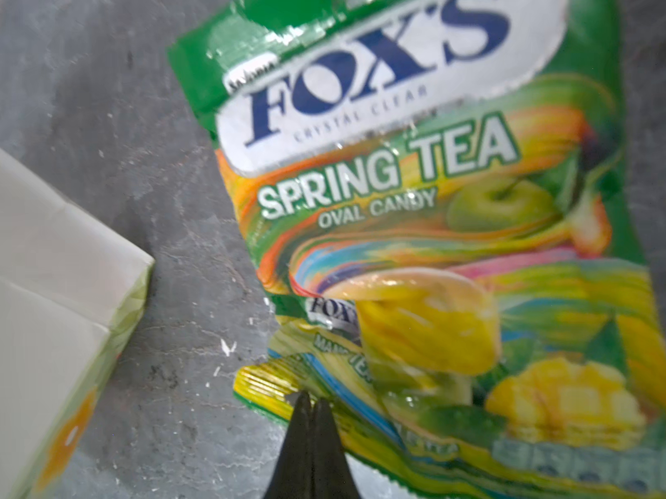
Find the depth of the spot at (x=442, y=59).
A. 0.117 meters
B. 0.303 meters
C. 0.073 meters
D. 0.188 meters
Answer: C
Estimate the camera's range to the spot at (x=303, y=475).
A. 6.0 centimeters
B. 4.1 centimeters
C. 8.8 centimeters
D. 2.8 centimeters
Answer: A
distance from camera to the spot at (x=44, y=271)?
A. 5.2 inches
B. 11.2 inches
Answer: A
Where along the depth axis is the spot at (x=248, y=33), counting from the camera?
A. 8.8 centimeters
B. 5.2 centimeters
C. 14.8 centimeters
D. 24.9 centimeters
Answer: A
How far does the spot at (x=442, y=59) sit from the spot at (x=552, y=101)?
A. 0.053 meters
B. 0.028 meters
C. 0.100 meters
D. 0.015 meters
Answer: B
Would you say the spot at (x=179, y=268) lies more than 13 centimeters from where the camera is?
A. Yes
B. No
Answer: A
